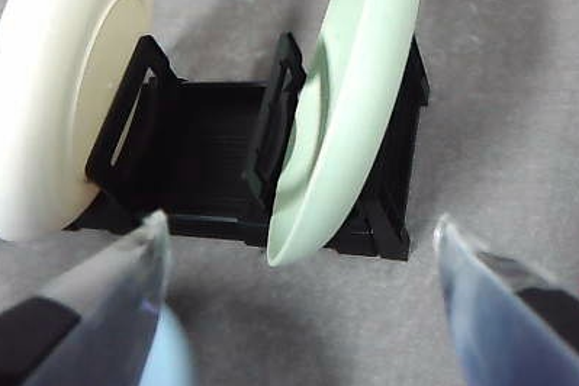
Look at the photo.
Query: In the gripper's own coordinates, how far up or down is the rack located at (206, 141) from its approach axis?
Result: 11.3 cm down.
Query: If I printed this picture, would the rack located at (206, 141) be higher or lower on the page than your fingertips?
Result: Higher.
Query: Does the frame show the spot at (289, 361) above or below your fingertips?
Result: Below.
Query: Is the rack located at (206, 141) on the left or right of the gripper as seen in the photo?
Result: Left.
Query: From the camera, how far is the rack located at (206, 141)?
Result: 45.6 cm.
